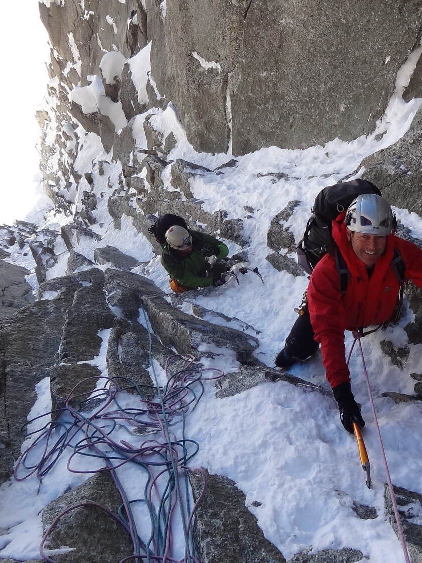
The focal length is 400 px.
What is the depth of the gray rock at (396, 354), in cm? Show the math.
Endpoints: (380, 343), (408, 356)
Actual span: about 33.2 cm
Apparent span = sqrt((408 - 380)^2 + (356 - 343)^2) = 31 px
Distance = focal length * actual span / apparent span = 400 * 33.2 / 31 = 428.4 cm
